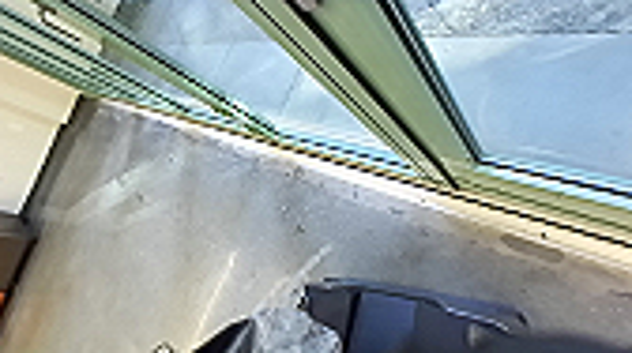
Of the point at column 539, row 152 and the point at column 126, row 324, the more remote from the camera is the point at column 126, row 324.
For the point at column 268, row 245 versus the point at column 167, row 306, the deeper object is the point at column 167, row 306.
From the viewpoint of this photo, the point at column 472, row 257 is 107 cm away.
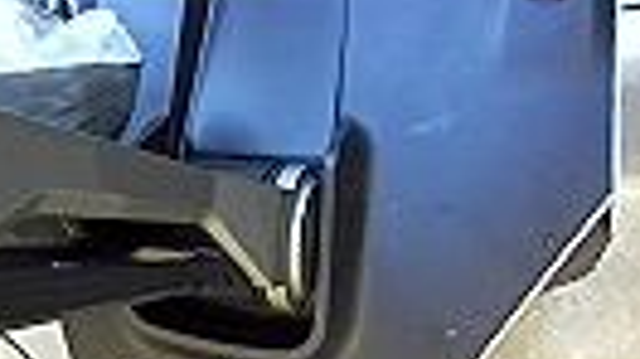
Of the point at column 143, row 12 and the point at column 278, row 235, the more remote from the camera is the point at column 143, row 12.
For the point at column 206, row 186 versus the point at column 569, row 16, the deeper object is the point at column 569, row 16.
From the viewpoint of this photo, the point at column 395, row 337 is 38 cm away.
